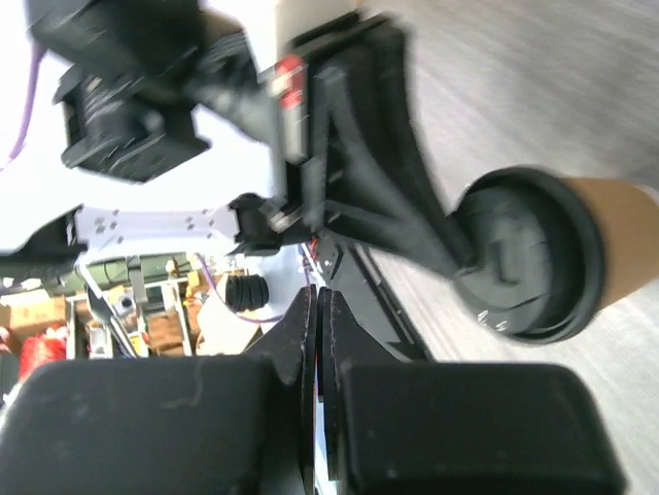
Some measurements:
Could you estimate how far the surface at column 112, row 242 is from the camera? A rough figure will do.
It's 18 in away.
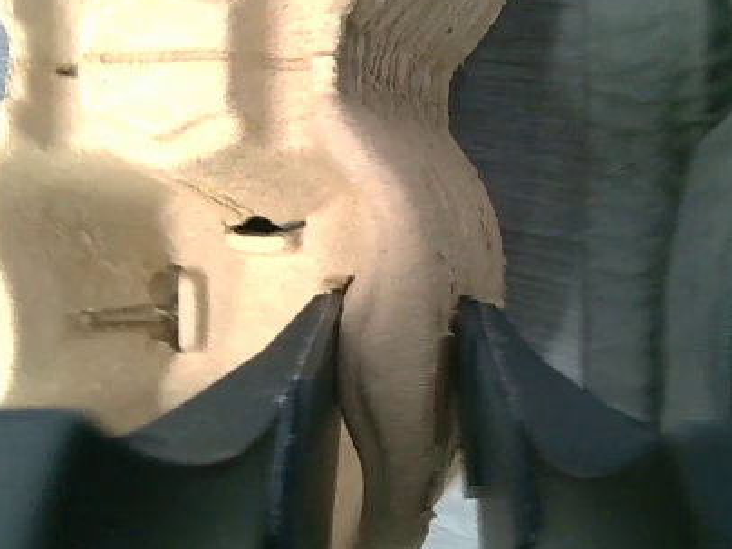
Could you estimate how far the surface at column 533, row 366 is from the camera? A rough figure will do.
It's 4 in away.
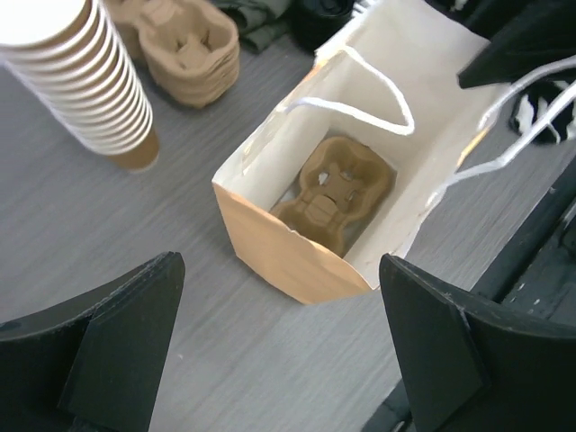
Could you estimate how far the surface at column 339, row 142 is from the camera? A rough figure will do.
It's 19 in away.
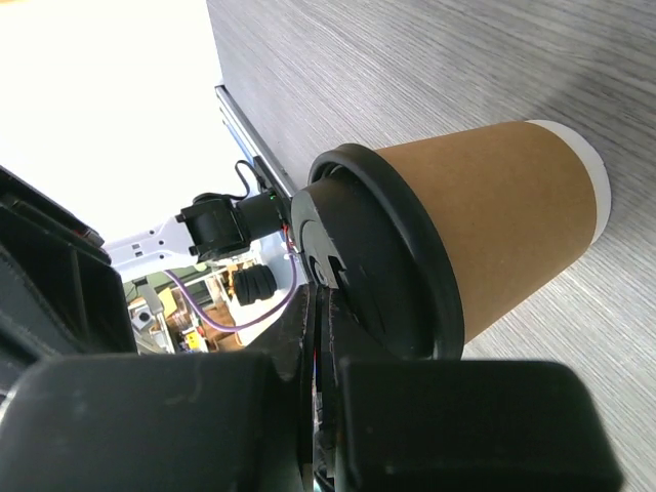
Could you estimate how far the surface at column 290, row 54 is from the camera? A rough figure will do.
It's 15 in away.
